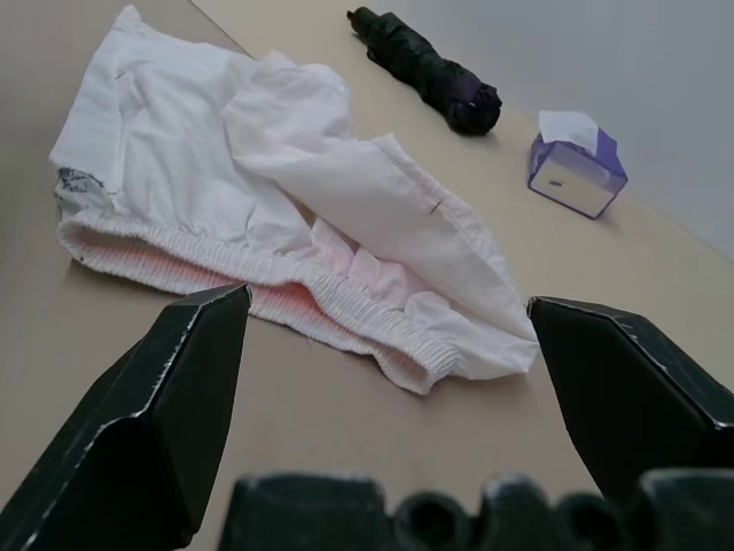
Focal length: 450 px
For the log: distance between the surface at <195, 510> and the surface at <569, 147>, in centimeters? ~52.1 centimeters.
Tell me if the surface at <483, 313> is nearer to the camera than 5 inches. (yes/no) No.
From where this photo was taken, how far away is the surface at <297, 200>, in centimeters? ~32.2 centimeters.
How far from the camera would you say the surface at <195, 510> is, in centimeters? ~6.7 centimeters.
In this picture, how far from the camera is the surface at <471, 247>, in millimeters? ~291 millimeters.
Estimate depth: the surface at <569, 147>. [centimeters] ~49.0 centimeters.
